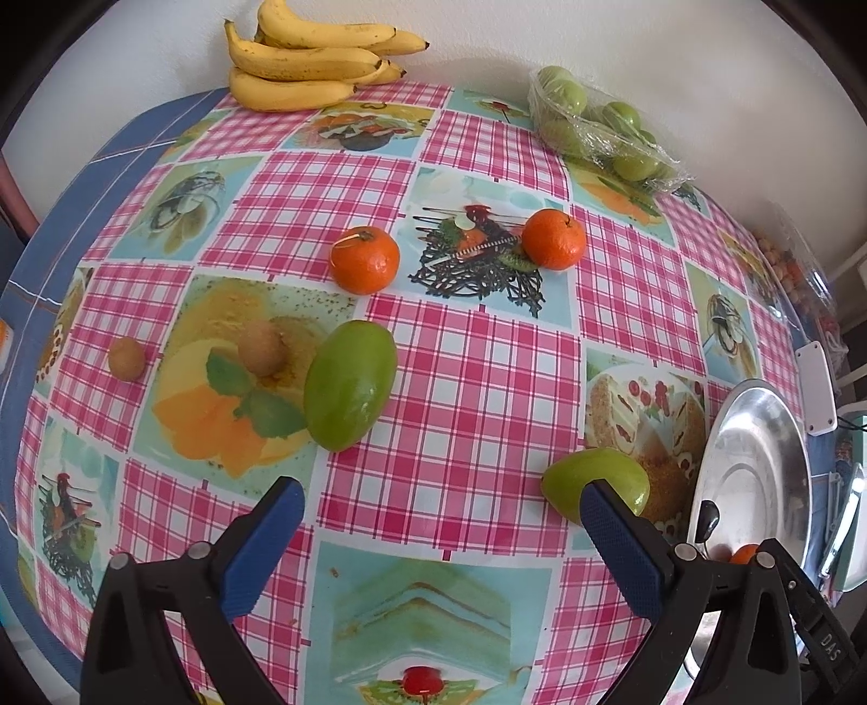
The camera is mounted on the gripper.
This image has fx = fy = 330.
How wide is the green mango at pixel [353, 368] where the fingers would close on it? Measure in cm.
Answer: Side to side, the width of the green mango at pixel [353, 368] is about 3.5 cm.
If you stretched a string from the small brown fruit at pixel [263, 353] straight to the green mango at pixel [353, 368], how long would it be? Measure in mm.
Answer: Measured point to point, the small brown fruit at pixel [263, 353] and the green mango at pixel [353, 368] are 48 mm apart.
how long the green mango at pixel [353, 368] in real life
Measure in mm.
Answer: The longest side of the green mango at pixel [353, 368] is approximately 56 mm.
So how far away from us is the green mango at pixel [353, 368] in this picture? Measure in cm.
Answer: Measured from the camera, the green mango at pixel [353, 368] is 12.9 cm away.
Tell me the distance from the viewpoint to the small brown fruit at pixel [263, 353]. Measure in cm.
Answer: The small brown fruit at pixel [263, 353] is at a depth of 13.7 cm.
